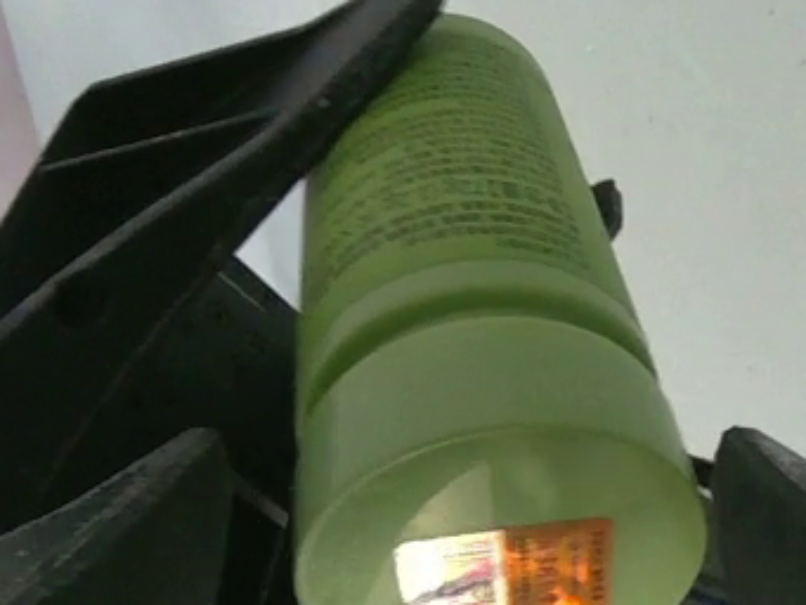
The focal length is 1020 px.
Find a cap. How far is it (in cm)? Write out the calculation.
Location: (601, 473)
Opposite edges: (296, 501), (700, 501)
Apparent size = 700 − 296 = 404 px
True size ≈ 4.6 cm
Depth = focal length × true size ÷ apparent size = 1020 × 4.6 ÷ 404 = 11.6 cm
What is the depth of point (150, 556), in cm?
11.3
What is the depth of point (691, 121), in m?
0.377
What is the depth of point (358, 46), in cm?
16.8
